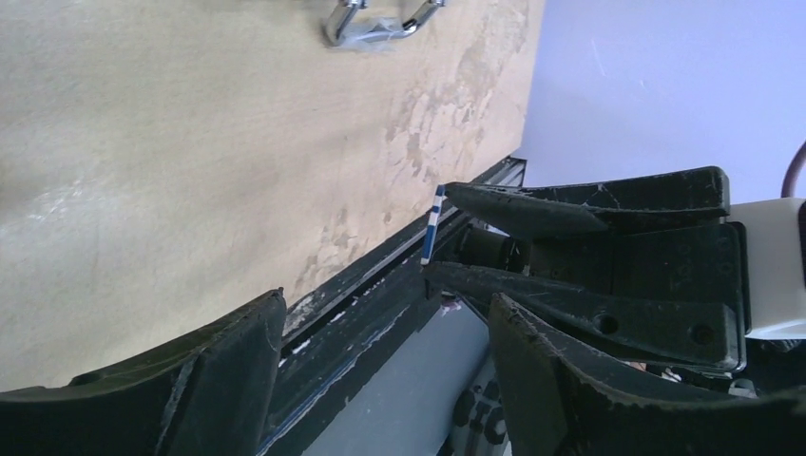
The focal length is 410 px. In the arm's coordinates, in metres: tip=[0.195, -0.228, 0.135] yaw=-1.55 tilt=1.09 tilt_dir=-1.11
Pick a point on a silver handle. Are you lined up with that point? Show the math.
Silver handle: at (410, 28)
Where the gripper would land if lowered vertically: (173, 222)
Offset right in the image ≈ 0.208 m
Offset up in the image ≈ 0.092 m
Image right, in the arm's axes = (cos(yaw), sin(yaw)) = (cos(-1.55), sin(-1.55)) = (0.021, -1.000)
Image up, in the arm's axes = (-sin(yaw), cos(yaw)) = (1.000, 0.021)
Move = offset right × image right + offset up × image up = 0.208 × (0.021, -1.000) + 0.092 × (1.000, 0.021) = (0.096, -0.206) m
Target = tip + move = (0.195, -0.228) + (0.096, -0.206) = (0.291, -0.434) m
Distance to move = √(0.096² + (-0.206)²) = 0.227 m
Lined up (within 0.02 m)? 0.227 ≥ 0.02, so no
